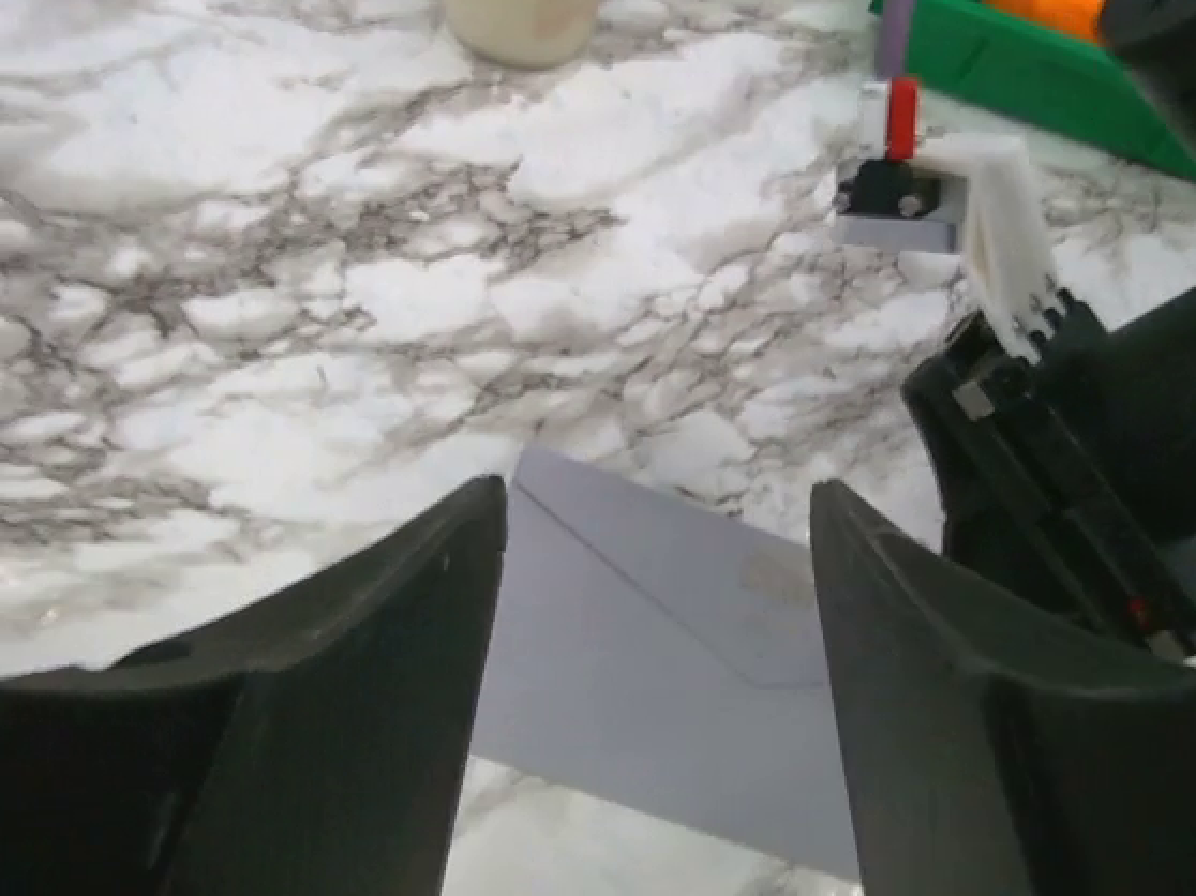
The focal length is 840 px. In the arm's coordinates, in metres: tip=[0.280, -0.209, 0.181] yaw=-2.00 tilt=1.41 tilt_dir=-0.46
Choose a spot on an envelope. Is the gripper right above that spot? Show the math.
Envelope: at (659, 676)
Going straight down, the gripper lands at: (564, 685)
Offset right in the image ~ 0.033 m
Offset up in the image ~ 0.004 m
Image right, in the arm's axes = (cos(yaw), sin(yaw)) = (cos(-2.00), sin(-2.00)) = (-0.416, -0.909)
Image up, in the arm's axes = (-sin(yaw), cos(yaw)) = (0.909, -0.416)
Move = offset right * image right + offset up * image up = 0.033 * (-0.416, -0.909) + 0.004 * (0.909, -0.416) = (-0.010, -0.032) m
Target = tip + move = (0.280, -0.209) + (-0.010, -0.032) = (0.270, -0.241) m
Length of the move = sqrt((-0.010)**2 + (-0.032)**2) = 0.034 m
Lined up (within 0.02 m)? 0.034 >= 0.02, so no
